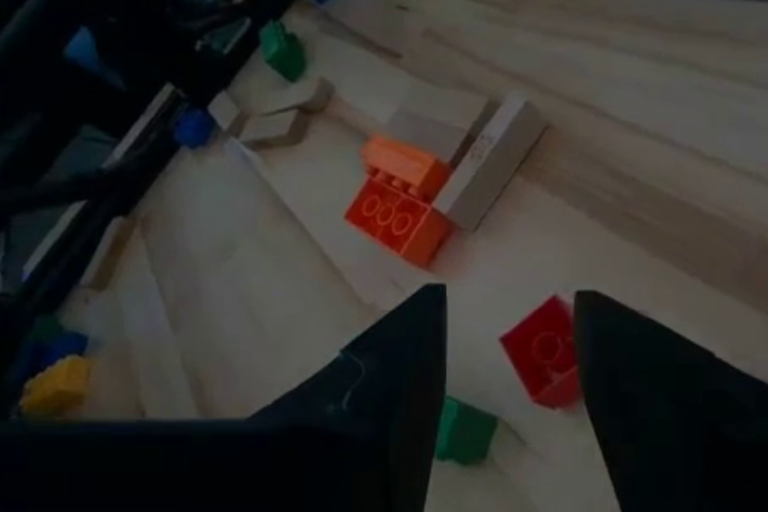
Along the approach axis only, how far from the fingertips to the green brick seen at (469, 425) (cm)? Close to 8.5 centimetres.
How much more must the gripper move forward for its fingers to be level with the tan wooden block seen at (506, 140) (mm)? 191 millimetres forward.
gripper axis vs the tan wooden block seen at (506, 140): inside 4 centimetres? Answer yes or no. Yes.
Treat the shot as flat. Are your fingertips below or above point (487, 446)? In the shot, the fingertips are above point (487, 446).
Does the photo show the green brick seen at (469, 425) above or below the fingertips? In the photo, the green brick seen at (469, 425) is below the fingertips.
